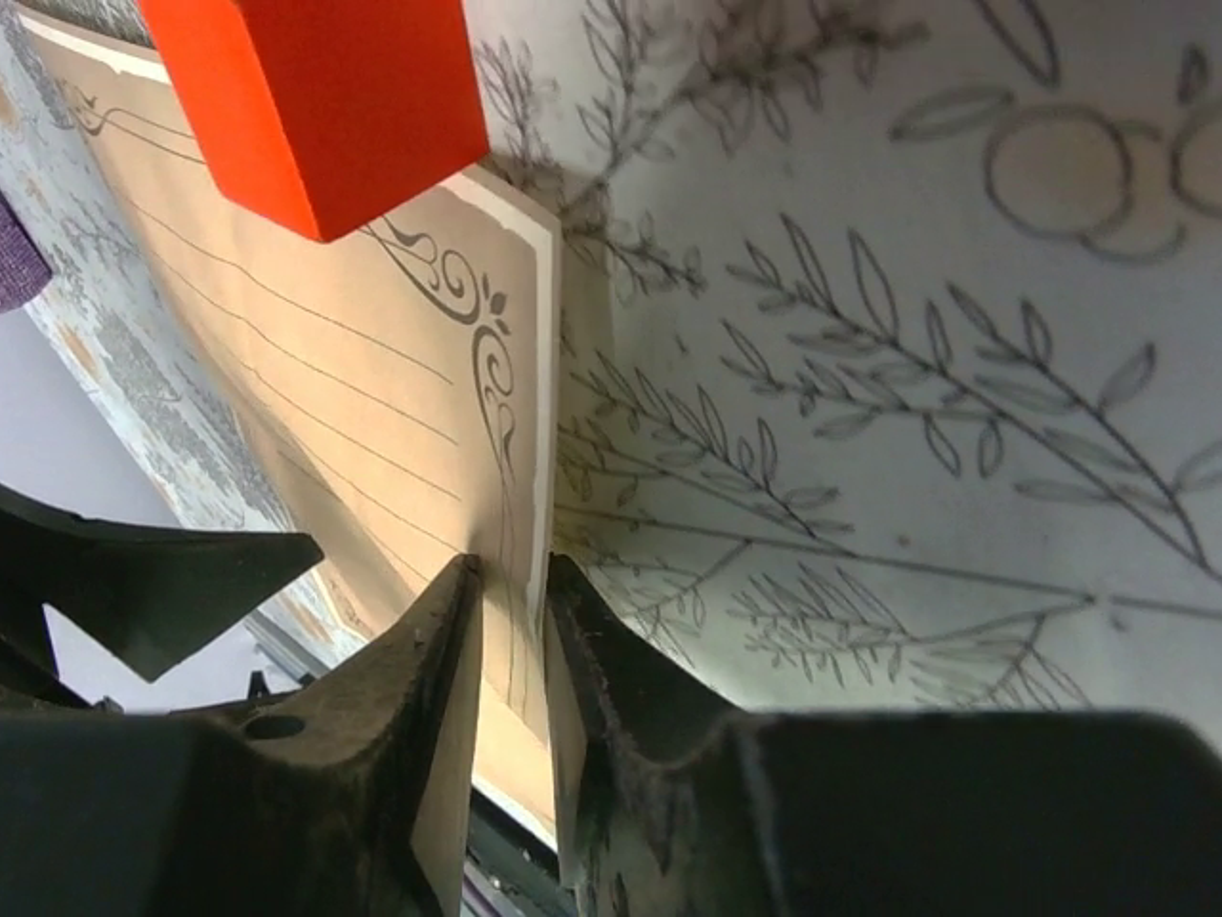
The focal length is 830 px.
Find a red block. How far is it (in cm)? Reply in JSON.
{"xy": [319, 106], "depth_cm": 8.2}
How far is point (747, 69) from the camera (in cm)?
6.8
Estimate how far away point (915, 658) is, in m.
0.10
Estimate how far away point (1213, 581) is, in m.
0.06
